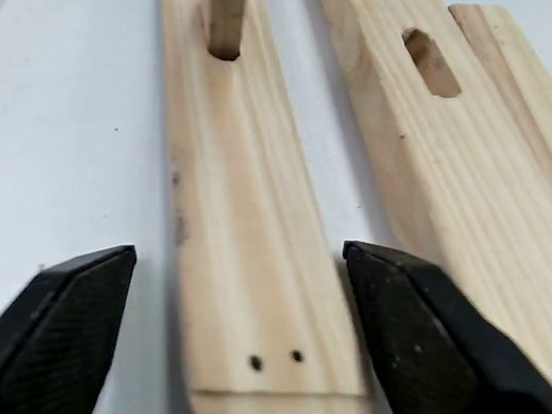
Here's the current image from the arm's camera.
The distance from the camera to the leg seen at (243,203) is 8.9 cm.
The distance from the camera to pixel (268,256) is 8.4 cm.
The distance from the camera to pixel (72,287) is 6.4 cm.
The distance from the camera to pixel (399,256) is 8.3 cm.
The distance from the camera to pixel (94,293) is 7.1 cm.
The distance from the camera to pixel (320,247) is 8.8 cm.
